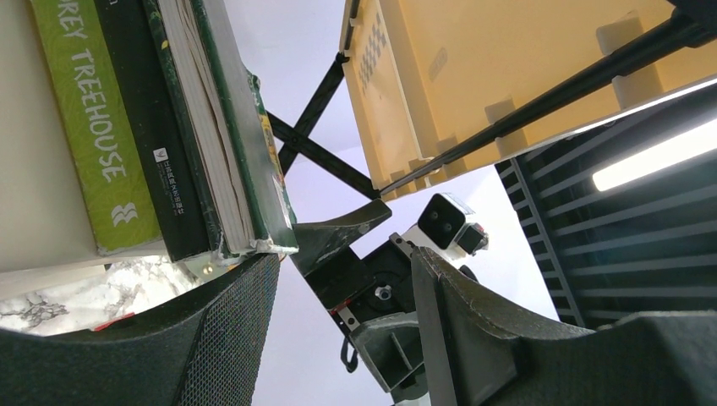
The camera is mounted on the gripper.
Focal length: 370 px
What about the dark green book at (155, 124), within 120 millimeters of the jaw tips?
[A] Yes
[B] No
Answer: [A] Yes
